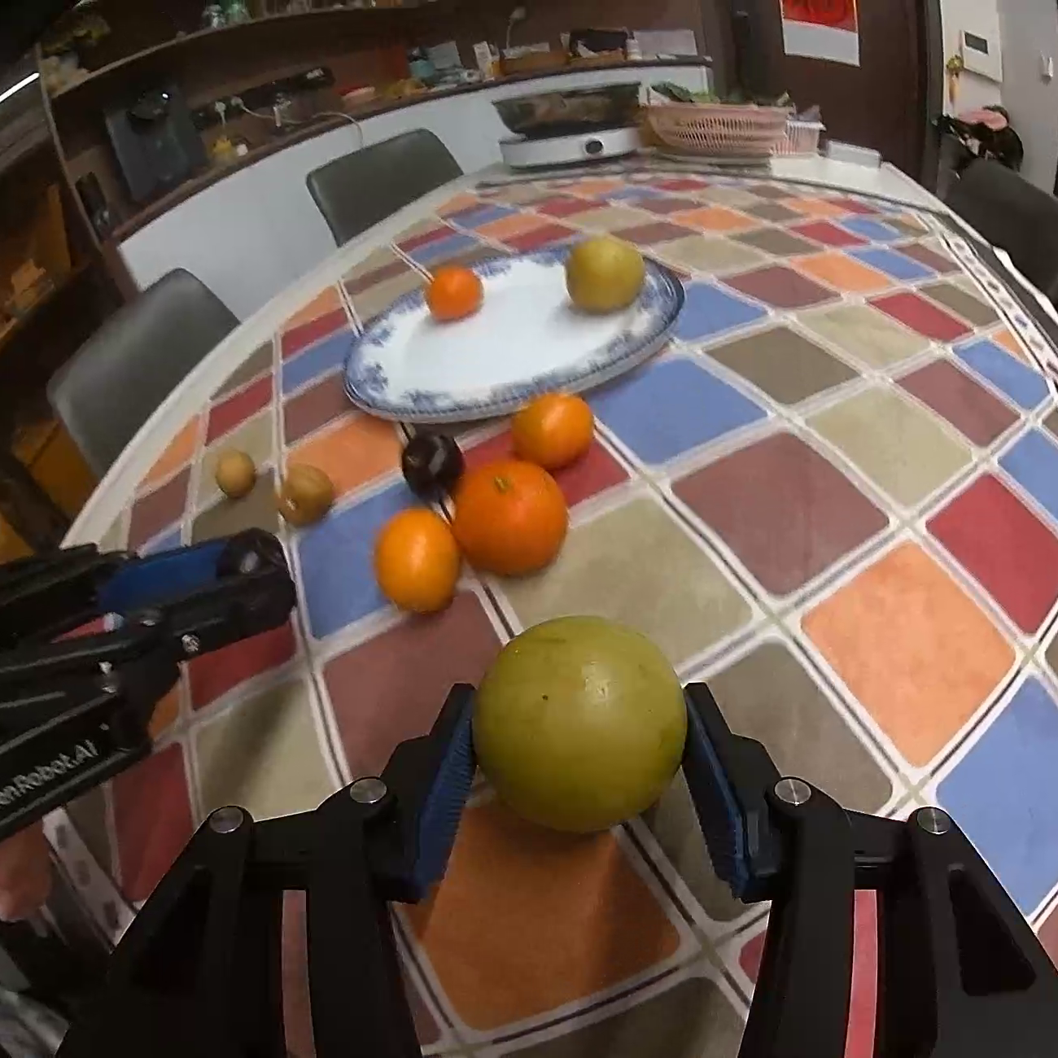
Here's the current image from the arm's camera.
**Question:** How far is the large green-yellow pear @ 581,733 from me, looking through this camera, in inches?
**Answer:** Approximately 3.3 inches

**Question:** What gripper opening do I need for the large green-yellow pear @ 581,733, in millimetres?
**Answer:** Approximately 42 millimetres

